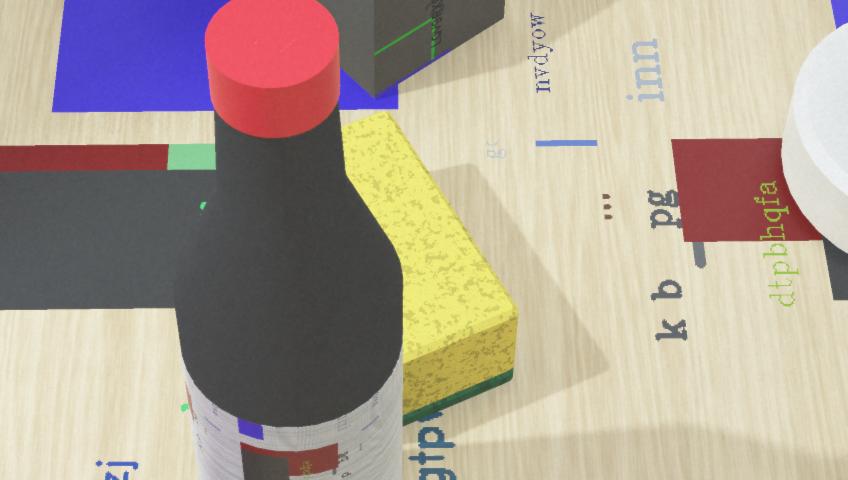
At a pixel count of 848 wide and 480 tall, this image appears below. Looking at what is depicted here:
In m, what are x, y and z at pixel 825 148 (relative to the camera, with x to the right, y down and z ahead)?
(0.137, -0.031, 0.697)

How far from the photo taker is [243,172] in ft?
1.560

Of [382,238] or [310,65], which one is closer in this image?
[310,65]

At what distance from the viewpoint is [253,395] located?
0.522 metres

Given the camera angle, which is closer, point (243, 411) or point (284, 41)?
point (284, 41)

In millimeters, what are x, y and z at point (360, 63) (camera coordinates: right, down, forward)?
(-23, -64, 747)

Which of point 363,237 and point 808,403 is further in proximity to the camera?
point 808,403

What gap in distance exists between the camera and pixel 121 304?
0.696 metres

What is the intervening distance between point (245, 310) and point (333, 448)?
5.9 centimetres

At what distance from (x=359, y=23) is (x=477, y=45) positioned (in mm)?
60

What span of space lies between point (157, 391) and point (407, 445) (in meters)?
0.085

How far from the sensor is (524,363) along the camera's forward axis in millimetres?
684

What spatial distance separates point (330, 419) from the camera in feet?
1.749

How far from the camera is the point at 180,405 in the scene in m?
0.672

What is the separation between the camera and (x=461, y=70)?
0.763 m

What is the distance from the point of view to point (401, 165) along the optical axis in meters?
0.683

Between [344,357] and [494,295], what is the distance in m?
0.143

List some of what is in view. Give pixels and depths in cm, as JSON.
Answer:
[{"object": "bottle", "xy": [287, 269], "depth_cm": 49.6}]
